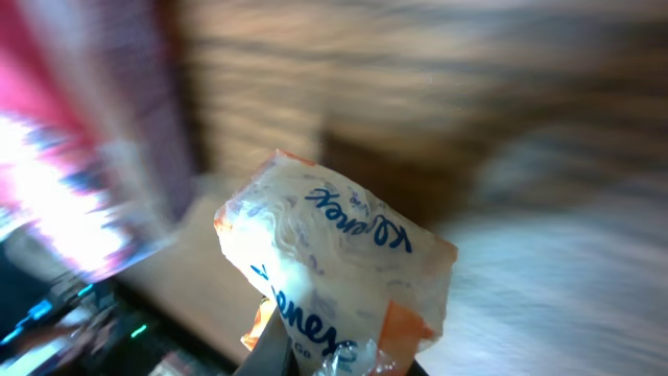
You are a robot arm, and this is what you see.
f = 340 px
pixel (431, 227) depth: 4 in
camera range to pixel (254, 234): 3 in
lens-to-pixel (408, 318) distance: 3 in
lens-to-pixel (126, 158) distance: 4 in
